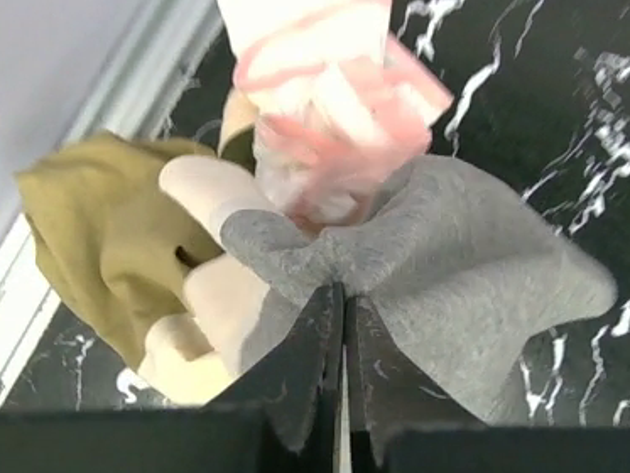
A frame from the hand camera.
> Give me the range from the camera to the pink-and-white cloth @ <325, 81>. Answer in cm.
33 centimetres.
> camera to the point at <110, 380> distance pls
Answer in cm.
38 centimetres.
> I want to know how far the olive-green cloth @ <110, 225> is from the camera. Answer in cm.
34 centimetres.
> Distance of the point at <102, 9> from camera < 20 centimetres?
No.
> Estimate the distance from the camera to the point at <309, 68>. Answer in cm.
34 centimetres.
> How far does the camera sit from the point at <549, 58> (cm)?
37 centimetres.
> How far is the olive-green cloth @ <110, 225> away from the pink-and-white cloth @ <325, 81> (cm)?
13 centimetres.
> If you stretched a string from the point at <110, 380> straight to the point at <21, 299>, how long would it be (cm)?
7 centimetres.
